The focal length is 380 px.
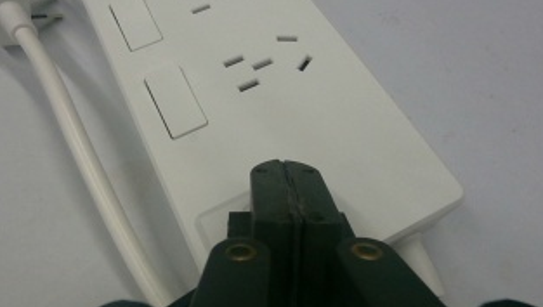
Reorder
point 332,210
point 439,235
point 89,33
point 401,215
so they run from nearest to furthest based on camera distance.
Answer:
point 332,210 < point 401,215 < point 439,235 < point 89,33

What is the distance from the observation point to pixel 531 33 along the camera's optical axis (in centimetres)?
18.4

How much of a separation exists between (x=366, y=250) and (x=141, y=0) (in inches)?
5.39

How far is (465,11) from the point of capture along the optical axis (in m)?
0.190

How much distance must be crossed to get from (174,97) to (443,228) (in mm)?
108

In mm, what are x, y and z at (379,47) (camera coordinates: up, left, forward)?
(49, -49, 179)

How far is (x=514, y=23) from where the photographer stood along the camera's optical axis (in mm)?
187

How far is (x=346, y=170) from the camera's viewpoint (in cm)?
12.2

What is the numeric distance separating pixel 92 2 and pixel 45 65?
3.7 centimetres

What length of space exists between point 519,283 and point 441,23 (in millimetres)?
120

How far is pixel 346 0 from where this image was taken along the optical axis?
192mm

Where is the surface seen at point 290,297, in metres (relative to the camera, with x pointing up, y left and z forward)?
(-0.030, -0.004, 0.078)

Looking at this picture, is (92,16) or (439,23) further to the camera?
(439,23)

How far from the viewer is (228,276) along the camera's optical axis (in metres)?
0.064

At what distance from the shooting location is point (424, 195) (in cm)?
11.9

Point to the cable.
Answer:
(77, 136)

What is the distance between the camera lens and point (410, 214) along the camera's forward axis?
116 mm
